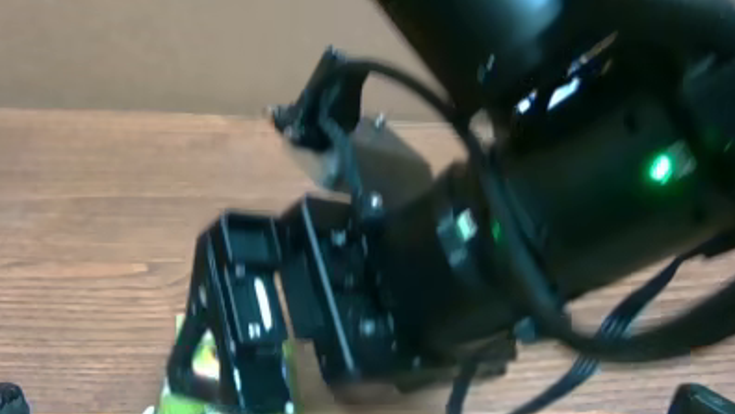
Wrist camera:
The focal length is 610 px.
**Question:** More than 50 cm between the camera and the point at x=342, y=242?
**Answer:** nope

**Question:** Of the two, the point at x=541, y=52 and the point at x=370, y=130, which is closest to the camera?
**Answer:** point at x=541, y=52

**Question:** Measure how far the point at x=370, y=130 and the point at x=559, y=231 are from each other. [centimeters] Leave out the unit.
**Answer:** 10.3

